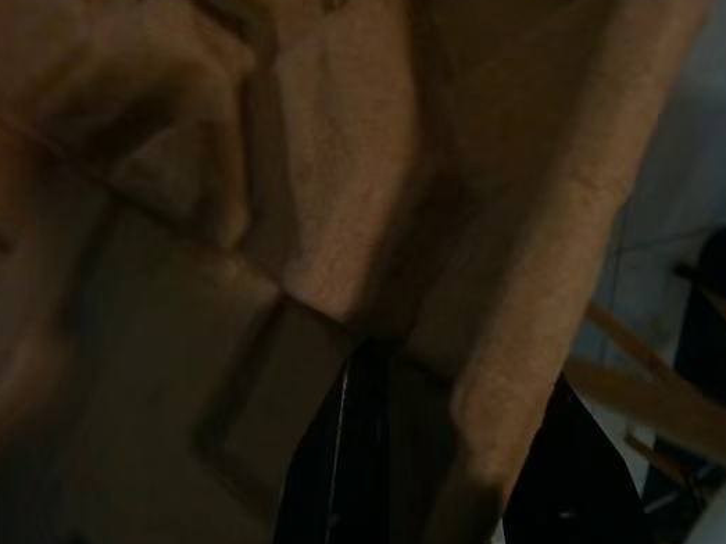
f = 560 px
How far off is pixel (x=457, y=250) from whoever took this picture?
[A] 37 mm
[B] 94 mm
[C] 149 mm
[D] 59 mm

[B] 94 mm

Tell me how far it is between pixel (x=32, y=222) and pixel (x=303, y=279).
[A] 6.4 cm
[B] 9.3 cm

[B] 9.3 cm

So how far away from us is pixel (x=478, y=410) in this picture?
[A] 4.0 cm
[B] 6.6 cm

[B] 6.6 cm

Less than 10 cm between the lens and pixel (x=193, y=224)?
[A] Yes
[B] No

[B] No

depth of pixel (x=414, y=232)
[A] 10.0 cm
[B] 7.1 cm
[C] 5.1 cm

[A] 10.0 cm

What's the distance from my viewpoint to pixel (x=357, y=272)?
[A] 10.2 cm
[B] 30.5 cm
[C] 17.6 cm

[A] 10.2 cm

